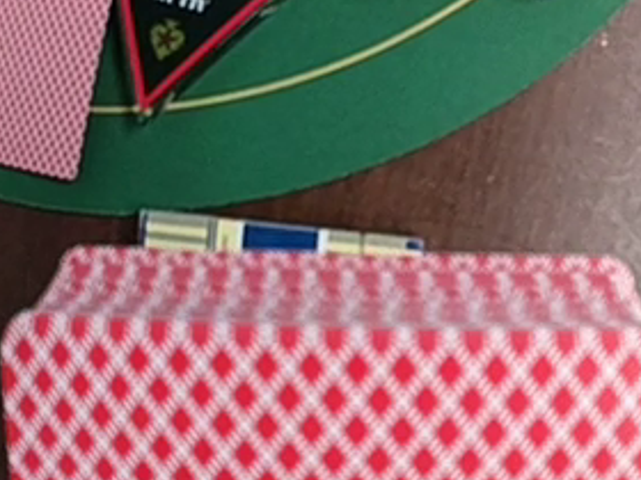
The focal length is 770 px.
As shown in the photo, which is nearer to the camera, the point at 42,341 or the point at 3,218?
the point at 42,341

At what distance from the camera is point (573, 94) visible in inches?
9.91

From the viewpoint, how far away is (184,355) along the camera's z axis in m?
0.07

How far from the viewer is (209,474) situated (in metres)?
0.07

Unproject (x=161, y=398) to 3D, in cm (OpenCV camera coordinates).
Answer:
(-1.4, 1.4, 6.5)

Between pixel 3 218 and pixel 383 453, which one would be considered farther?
pixel 3 218

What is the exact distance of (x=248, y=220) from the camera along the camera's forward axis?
26.2cm

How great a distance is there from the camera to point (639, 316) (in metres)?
0.06

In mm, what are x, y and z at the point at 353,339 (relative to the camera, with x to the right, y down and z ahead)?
(3, 8, 63)

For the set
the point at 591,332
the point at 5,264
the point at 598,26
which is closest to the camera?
the point at 591,332

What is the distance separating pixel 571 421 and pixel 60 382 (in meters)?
0.04

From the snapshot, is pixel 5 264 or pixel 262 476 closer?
pixel 262 476

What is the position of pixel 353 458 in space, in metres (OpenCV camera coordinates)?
(0.003, 0.019, 0.064)

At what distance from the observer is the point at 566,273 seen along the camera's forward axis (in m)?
0.07

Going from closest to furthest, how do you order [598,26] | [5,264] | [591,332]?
1. [591,332]
2. [598,26]
3. [5,264]

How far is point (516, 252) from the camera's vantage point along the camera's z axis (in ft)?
0.84

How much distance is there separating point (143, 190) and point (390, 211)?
8.5 cm

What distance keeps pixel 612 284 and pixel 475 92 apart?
19.0 cm

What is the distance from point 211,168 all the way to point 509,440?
209 mm

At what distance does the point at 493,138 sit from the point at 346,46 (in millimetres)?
58

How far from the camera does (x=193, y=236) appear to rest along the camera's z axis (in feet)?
0.80

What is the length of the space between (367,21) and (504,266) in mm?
193

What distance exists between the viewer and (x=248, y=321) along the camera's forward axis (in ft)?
0.21
